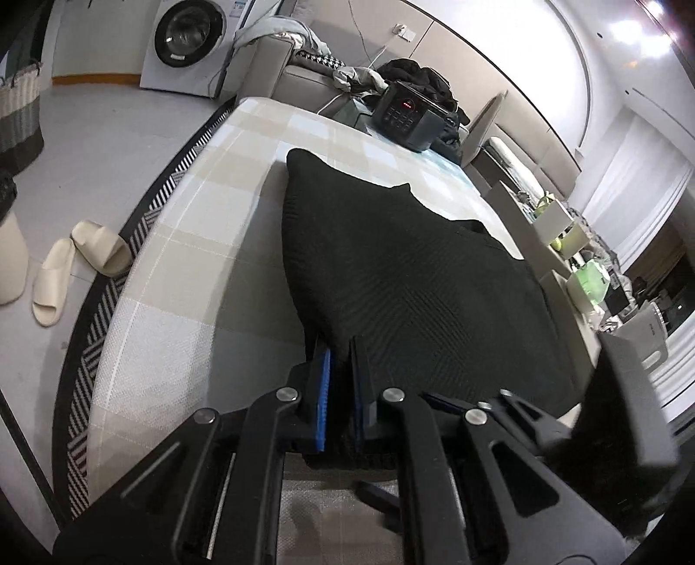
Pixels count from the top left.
Distance from camera: which is greater, the black knitted garment at (403, 278) or the red display at (407, 104)?
red display
Say which is more distant from the camera: the spot at (273, 58) or the spot at (211, 174).
spot at (273, 58)
How far is the spot at (338, 185) beyond the beige-and-white checked cloth at (183, 243) as seen from the camera (centimeters)? Leave out the unit.
12.0
is the spot at (332, 322) more distant from the lens than the spot at (197, 273)
Return a boolean.
false
Distance of the spot at (513, 77) from the lens (centimeters)? Leave out the unit.
179.0
